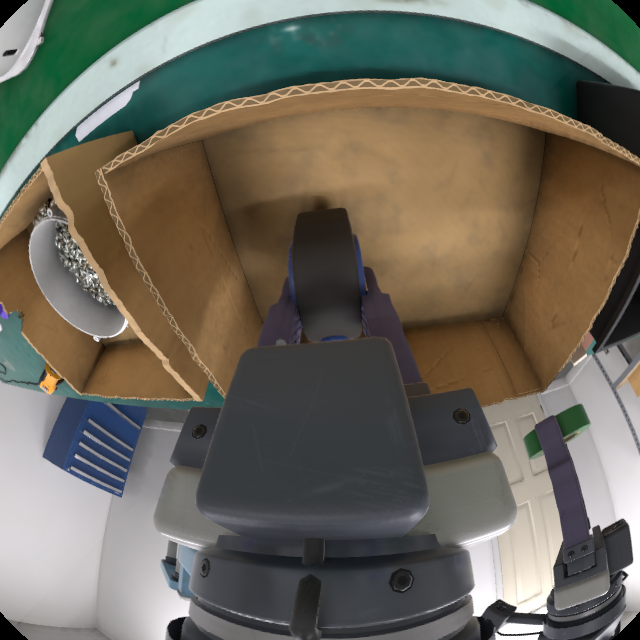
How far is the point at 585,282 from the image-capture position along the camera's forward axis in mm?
112

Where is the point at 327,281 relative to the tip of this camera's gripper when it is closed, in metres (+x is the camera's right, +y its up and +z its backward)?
(-0.003, -0.006, 0.044)

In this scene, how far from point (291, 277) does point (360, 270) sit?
0.113ft

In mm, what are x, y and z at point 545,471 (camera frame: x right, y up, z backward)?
(1859, -1249, -1314)

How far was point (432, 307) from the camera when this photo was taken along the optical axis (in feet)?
0.755

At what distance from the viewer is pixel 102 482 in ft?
4.257

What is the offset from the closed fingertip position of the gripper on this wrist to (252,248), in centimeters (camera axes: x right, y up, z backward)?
(-5.8, 3.0, -2.4)

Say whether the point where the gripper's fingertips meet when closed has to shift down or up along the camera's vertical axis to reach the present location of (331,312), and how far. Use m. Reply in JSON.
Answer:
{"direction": "down", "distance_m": 0.021}

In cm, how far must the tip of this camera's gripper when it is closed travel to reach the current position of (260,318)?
9.9

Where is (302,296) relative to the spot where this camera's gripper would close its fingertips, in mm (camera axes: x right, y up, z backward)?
(-15, -13, 41)

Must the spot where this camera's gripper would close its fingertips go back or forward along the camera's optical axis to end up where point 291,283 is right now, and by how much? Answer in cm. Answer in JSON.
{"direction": "back", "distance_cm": 3.7}

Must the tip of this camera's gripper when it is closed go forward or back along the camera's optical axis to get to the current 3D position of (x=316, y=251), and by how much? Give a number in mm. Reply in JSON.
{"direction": "back", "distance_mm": 43}

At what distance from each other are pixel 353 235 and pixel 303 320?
0.054 metres

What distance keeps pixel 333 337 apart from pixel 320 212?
0.246ft

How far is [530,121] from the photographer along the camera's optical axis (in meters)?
0.073

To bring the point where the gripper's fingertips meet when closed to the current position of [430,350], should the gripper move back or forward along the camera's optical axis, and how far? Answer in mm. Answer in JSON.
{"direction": "forward", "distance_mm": 58}

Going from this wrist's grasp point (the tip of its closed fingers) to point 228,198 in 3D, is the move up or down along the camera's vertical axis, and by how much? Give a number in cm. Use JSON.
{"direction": "up", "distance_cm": 6.1}

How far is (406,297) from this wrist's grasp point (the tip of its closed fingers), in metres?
0.090

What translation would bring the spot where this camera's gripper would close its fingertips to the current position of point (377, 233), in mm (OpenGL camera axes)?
(36, 39, -15)

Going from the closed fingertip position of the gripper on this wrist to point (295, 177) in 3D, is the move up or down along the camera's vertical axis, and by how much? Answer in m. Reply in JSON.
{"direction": "up", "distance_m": 0.069}
